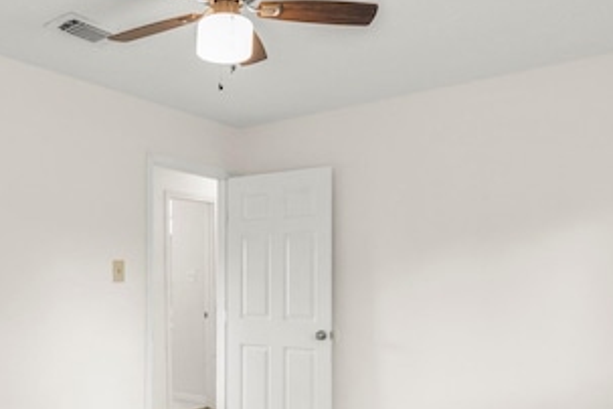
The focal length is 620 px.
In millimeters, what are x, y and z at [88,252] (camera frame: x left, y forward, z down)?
(1285, 3493, 276)

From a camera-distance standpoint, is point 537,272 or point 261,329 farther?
point 261,329

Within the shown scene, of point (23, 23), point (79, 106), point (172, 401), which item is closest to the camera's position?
point (23, 23)

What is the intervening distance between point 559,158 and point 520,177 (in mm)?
205

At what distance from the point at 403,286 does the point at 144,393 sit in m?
1.79

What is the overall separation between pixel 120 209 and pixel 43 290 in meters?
0.76

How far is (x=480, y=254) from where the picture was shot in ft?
12.7

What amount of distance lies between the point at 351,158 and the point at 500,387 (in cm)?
170

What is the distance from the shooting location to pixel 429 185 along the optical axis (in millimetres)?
4078

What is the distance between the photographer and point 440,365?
3918mm

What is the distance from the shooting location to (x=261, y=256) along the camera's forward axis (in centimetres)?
452

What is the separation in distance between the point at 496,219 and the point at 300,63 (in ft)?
4.75

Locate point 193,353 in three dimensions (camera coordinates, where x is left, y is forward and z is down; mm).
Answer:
(1137, 6036, 1494)

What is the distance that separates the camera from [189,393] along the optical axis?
602 centimetres

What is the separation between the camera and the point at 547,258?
3.70 meters

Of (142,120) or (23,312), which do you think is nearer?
(23,312)

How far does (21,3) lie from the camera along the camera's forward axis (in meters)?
2.53

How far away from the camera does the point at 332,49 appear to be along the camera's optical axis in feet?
10.8

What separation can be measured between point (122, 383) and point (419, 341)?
1870 mm

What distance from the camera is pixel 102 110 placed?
12.0 ft

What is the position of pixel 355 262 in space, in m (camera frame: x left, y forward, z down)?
(-0.30, 4.27, 0.40)

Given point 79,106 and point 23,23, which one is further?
point 79,106

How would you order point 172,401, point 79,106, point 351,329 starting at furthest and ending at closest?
point 172,401 → point 351,329 → point 79,106
